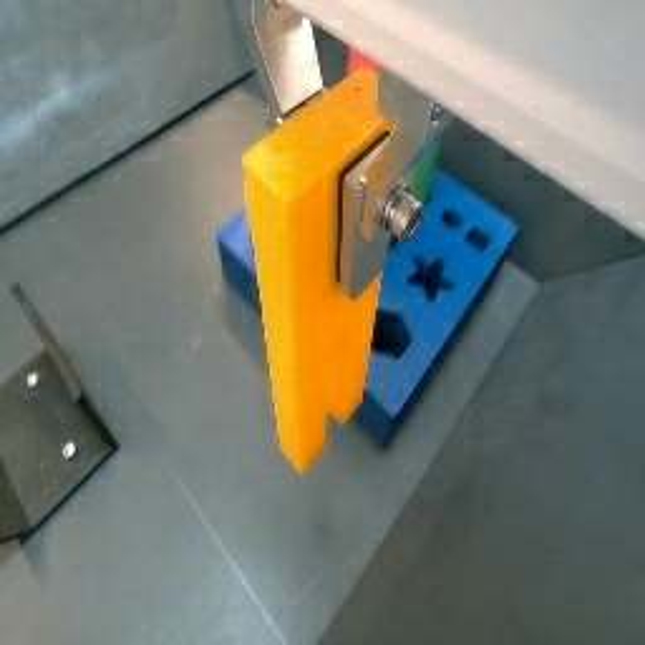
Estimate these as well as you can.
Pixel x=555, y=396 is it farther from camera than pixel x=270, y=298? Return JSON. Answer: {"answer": true}
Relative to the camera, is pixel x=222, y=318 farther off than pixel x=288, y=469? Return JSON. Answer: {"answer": true}
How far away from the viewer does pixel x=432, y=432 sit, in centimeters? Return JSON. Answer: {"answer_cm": 36.6}
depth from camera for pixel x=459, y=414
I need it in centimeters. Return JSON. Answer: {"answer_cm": 37.4}
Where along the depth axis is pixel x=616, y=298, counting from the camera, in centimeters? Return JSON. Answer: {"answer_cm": 34.6}
